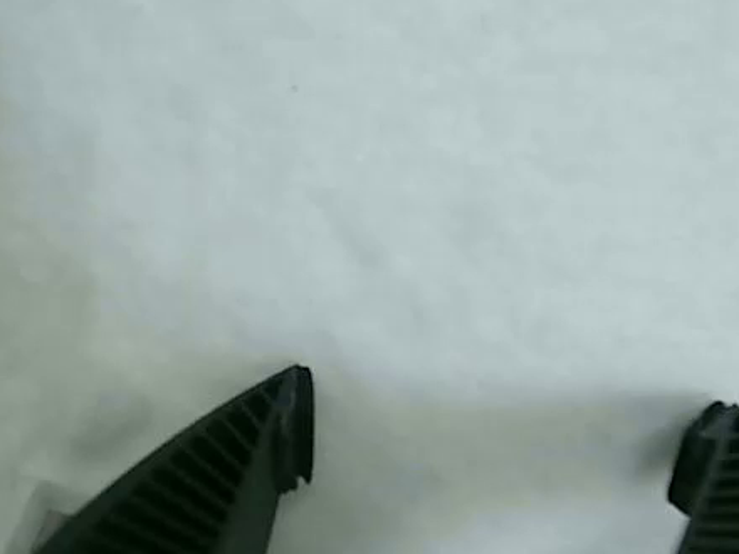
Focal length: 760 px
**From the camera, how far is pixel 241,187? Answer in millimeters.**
120 millimeters

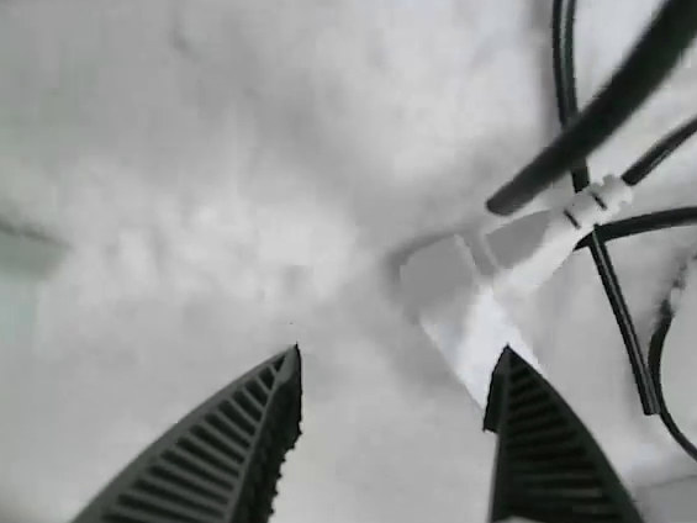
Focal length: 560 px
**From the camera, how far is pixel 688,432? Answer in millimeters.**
206 millimeters

